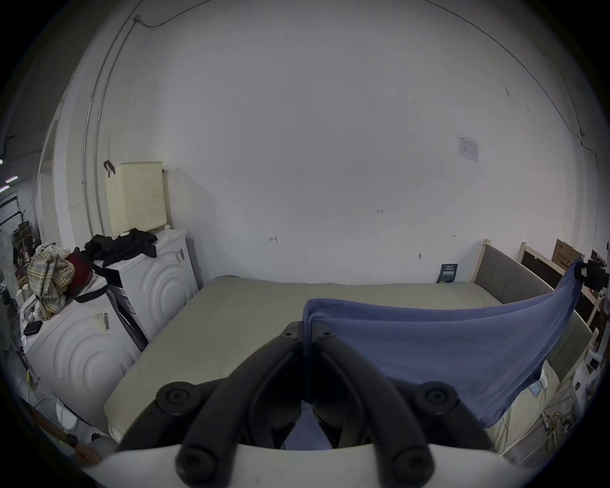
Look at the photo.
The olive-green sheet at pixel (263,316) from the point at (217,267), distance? 64.2 cm
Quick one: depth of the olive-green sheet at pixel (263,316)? 82.6 cm
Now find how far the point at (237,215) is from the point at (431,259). 135.6 cm
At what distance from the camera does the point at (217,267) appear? 124.3 cm
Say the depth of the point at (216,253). 120.1 cm
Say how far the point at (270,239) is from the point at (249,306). 43.4 cm
